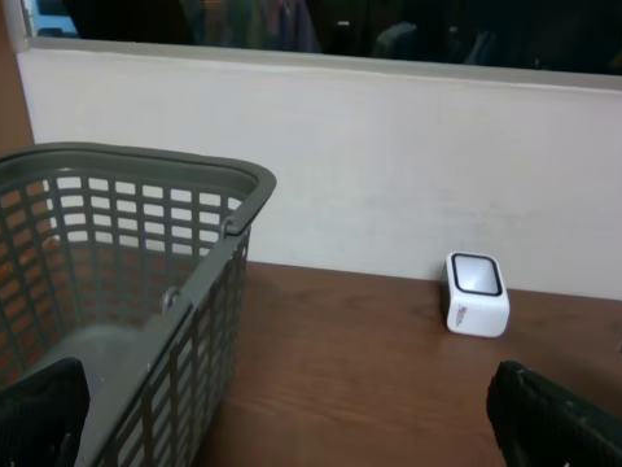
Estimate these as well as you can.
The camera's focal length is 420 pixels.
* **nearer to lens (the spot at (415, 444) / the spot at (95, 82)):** the spot at (415, 444)
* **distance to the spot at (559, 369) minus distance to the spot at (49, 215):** 0.14 m
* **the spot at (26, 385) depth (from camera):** 0.07 m
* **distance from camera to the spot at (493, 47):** 0.67 m
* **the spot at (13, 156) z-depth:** 0.43 m
